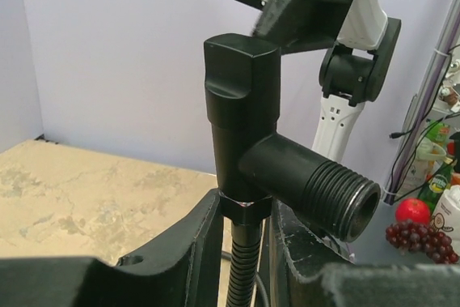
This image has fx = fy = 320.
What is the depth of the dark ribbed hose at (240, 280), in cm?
14.1
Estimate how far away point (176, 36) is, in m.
0.793
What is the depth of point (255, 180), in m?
0.114
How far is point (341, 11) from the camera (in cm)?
16.1
